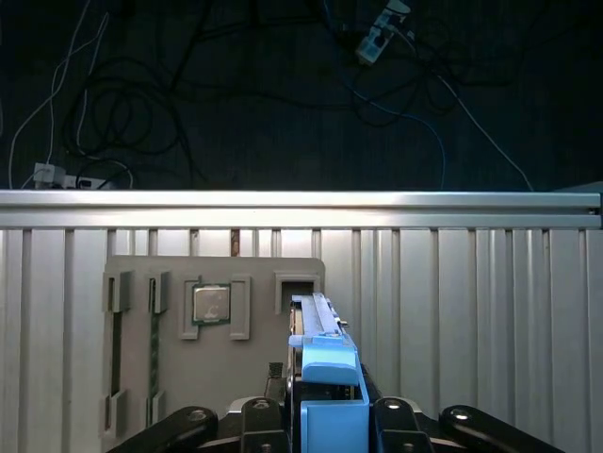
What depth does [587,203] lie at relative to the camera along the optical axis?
38.1 cm

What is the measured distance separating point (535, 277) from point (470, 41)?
1.095 metres

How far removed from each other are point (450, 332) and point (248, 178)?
888 millimetres

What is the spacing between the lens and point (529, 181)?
1200 millimetres

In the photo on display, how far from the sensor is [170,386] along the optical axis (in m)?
0.345

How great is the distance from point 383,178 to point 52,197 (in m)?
0.977

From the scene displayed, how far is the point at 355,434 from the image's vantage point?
0.111 meters

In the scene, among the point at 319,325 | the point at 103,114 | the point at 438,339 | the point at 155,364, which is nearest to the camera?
the point at 319,325

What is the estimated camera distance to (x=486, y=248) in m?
0.375

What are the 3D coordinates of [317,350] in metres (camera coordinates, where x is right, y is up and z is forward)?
(0.005, -0.041, 0.128)

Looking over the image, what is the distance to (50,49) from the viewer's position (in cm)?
115.0

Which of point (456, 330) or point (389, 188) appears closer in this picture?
point (456, 330)

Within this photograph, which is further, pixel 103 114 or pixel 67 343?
pixel 103 114

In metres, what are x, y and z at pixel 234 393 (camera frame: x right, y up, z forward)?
(-0.063, -0.152, 0.349)

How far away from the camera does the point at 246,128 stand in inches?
45.77

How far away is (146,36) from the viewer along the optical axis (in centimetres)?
115.8

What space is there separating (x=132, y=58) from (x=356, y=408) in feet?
4.330
